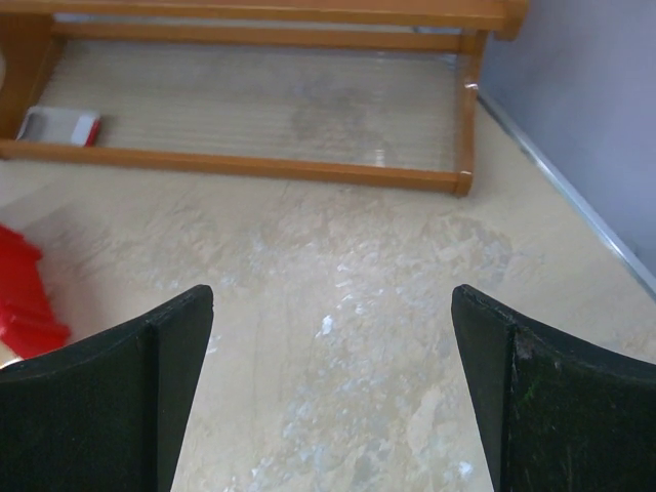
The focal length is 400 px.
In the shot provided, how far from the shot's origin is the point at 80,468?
0.241 feet

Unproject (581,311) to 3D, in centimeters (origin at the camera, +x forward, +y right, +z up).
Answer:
(33.4, 20.7, -5.0)

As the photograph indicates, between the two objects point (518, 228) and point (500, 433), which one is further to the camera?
point (518, 228)

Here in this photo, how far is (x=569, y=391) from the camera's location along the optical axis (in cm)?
7.6

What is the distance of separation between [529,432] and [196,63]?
49.7cm

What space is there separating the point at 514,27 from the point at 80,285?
40.9 cm

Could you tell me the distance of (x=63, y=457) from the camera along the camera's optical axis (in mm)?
69

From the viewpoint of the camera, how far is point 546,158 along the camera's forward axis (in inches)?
15.86

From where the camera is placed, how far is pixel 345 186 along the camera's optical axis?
39.1 centimetres

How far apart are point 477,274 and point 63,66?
0.524 m

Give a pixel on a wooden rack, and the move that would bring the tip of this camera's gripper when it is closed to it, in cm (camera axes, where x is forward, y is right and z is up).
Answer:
(257, 163), offset (22.5, -7.1, 9.8)

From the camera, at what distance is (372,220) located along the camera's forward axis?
37.6 centimetres

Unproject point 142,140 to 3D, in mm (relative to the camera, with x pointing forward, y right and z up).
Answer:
(429, -206, 119)

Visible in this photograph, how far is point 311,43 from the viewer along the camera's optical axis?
0.447 meters

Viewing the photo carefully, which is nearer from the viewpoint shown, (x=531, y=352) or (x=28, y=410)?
(x=28, y=410)

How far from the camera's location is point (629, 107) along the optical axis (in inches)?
12.60

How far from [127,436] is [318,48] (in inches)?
18.04

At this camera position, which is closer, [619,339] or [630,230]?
[619,339]
